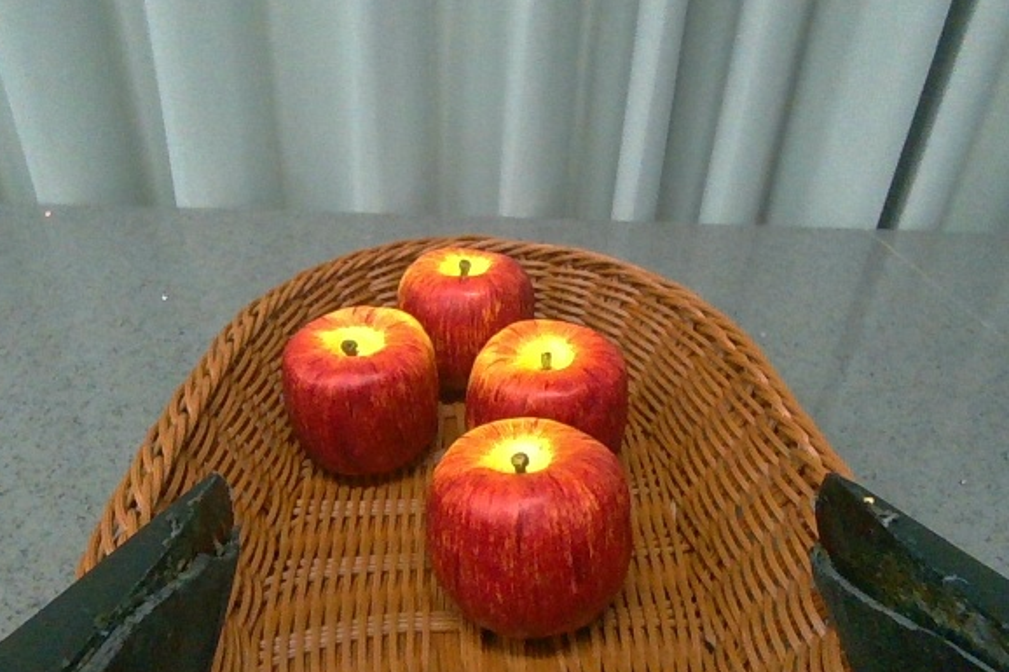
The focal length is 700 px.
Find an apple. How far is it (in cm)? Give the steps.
Position in the image: (529, 521)
Edge pixels: (528, 419), (528, 637)
Size in the image = 637 − 419 = 218 px
True size ≈ 7.1 cm
Depth = focal length × true size / size in the image = 700 × 7.1 / 218 = 22.8 cm
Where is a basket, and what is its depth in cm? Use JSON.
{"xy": [343, 650], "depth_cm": 23.8}
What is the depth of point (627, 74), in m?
0.595
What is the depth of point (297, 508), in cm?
29.5
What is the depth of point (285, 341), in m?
0.341
